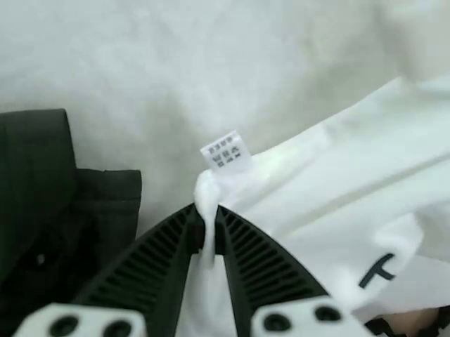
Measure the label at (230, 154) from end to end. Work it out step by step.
Physical size ≈ 1.8 cm
Endpoints: (209, 166), (246, 146)
Size in the image = √((246 − 209)² + (166 − 146)²) = 42 px
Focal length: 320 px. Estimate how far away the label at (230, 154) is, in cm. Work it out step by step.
Depth = focal length × physical size / size in the image = 320 × 1.8 / 42 = 13.7 cm
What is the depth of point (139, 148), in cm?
13.2
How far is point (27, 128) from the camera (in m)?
0.108
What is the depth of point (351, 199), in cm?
14.6
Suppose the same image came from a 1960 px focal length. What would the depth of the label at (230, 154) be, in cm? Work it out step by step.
Depth = focal length × physical size / size in the image = 1960 × 1.8 / 42 = 84.0 cm
